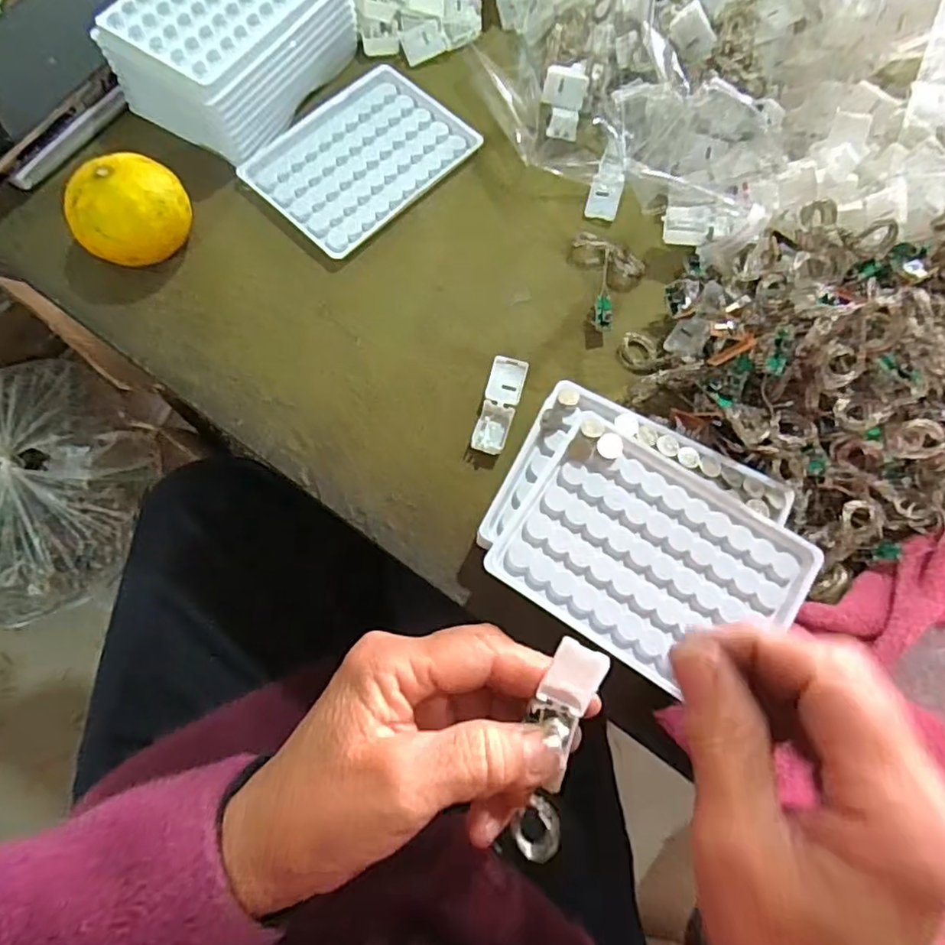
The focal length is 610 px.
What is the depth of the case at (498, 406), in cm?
33.8
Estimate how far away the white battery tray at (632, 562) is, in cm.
28.5
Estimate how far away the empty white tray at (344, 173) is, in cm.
39.2
